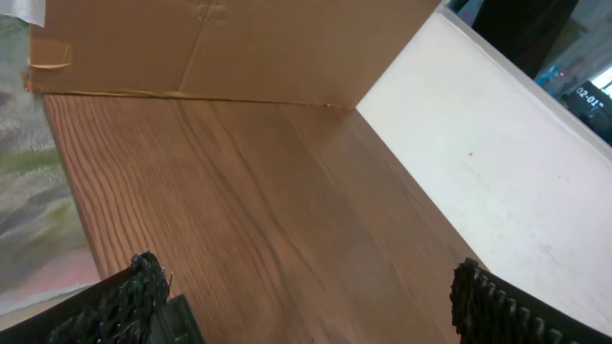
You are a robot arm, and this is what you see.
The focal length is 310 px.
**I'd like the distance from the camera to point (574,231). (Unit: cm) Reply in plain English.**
Roughly 68.3 cm.

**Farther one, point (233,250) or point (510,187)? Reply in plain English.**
Point (510,187) is further away.

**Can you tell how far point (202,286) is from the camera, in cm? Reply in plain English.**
Its depth is about 38.8 cm.

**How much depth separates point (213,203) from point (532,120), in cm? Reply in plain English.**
Close to 23.3 cm.

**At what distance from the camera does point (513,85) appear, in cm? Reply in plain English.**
Roughly 72.5 cm from the viewpoint.

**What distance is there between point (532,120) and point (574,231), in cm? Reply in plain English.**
approx 26.3 cm

